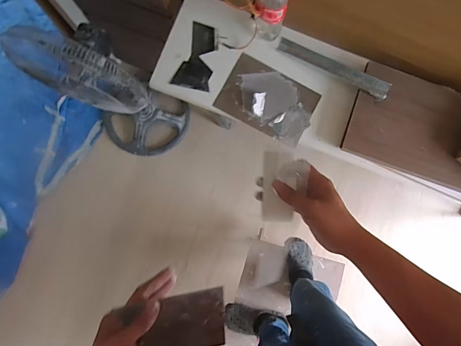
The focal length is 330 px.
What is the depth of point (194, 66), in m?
1.19
